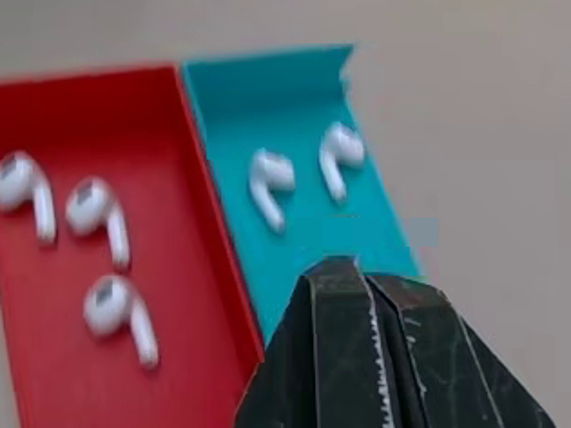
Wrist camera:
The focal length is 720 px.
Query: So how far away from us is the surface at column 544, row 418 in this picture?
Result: 6.4 centimetres.
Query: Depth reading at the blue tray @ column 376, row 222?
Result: 27.3 centimetres.
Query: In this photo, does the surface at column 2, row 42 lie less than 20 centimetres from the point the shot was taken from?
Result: No.
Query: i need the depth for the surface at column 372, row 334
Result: 7.0 centimetres.
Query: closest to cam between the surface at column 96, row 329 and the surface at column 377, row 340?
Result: The surface at column 377, row 340.
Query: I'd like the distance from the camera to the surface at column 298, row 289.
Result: 7.8 centimetres.
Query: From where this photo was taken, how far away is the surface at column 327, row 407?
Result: 6.2 centimetres.
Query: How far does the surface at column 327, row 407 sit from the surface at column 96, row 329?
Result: 18.0 centimetres.
